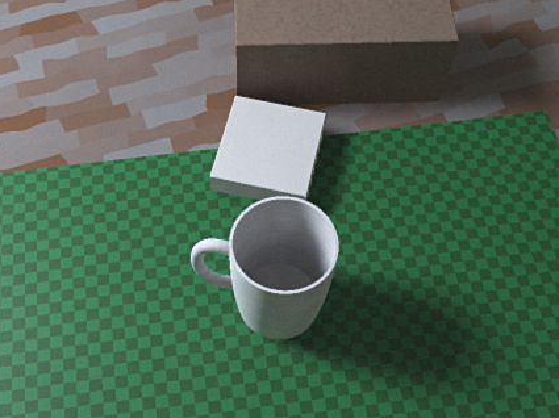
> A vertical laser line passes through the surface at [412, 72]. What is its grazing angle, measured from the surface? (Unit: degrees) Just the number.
0
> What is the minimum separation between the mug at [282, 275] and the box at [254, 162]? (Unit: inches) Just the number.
2.1
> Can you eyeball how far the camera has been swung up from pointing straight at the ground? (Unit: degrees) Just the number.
30
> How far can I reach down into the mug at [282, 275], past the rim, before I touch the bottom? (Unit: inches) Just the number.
3.8
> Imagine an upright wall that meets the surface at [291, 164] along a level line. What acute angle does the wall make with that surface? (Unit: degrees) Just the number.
90
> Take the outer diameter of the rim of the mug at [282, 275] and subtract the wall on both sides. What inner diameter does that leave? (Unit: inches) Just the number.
2.9
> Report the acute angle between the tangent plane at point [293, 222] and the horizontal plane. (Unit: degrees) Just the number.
89
